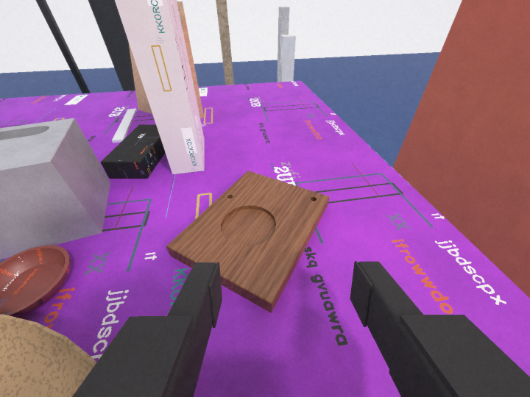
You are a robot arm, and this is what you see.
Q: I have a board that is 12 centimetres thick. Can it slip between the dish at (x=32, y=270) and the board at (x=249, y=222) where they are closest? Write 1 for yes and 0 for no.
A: 0
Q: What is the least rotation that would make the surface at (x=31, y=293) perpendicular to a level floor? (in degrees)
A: 90 degrees.
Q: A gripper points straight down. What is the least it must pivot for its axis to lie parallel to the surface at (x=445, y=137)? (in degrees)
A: 0 degrees.
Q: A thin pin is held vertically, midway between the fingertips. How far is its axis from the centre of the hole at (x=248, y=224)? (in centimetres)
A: 7 centimetres.
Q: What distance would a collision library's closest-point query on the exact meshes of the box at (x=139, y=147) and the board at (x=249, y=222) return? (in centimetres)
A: 10 centimetres.
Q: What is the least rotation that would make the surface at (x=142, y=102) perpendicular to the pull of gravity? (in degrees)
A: 76 degrees.
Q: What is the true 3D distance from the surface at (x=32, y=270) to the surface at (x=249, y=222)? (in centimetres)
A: 16 centimetres.
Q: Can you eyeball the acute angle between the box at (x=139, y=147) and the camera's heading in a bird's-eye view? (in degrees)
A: 2 degrees.
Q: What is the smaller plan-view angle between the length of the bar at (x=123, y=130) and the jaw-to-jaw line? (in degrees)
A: 75 degrees.
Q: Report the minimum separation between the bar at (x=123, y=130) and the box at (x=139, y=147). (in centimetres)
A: 3 centimetres.
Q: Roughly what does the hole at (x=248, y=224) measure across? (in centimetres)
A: 4 centimetres.
